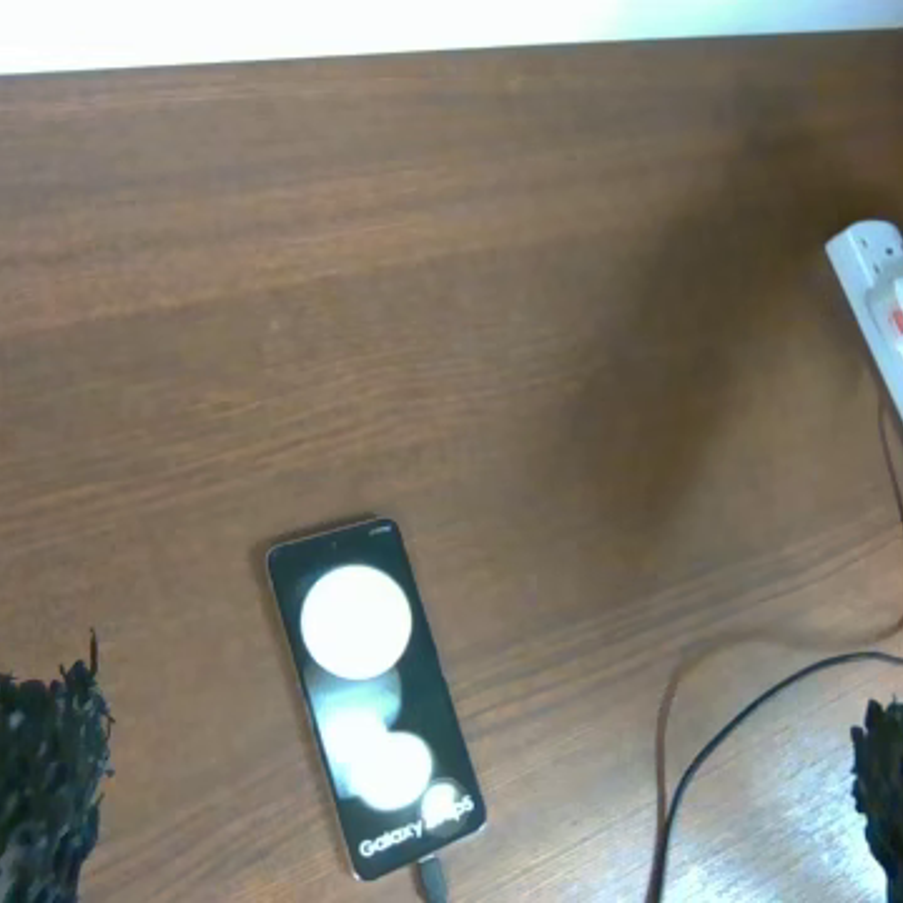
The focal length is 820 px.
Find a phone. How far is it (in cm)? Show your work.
Pixel: (410, 806)
Opposite edges: (309, 715), (442, 676)
Span in the image = √((442 − 309)² + (715 − 676)²) = 139 px
Actual span ≈ 6.8 cm
Depth = focal length × actual span ÷ span in the image = 820 × 6.8 ÷ 139 = 40.1 cm
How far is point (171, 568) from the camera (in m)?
0.393
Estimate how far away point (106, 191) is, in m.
0.433
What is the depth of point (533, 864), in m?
0.417
